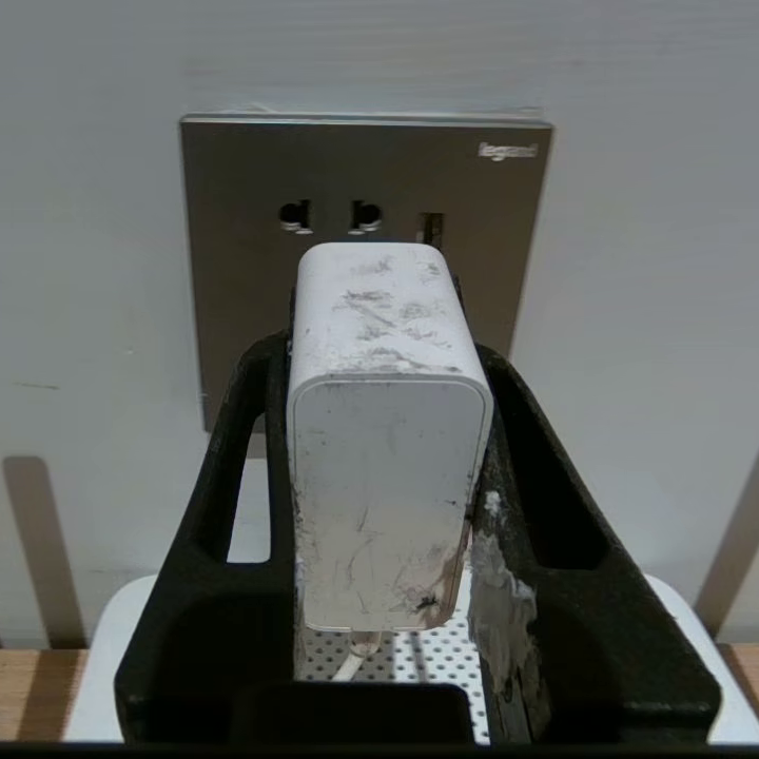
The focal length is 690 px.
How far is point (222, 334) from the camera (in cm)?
18.9
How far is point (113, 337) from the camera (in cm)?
19.6
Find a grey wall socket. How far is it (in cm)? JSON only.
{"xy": [367, 179], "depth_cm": 16.7}
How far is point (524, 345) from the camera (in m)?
0.198
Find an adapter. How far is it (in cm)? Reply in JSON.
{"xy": [383, 444], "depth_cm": 9.9}
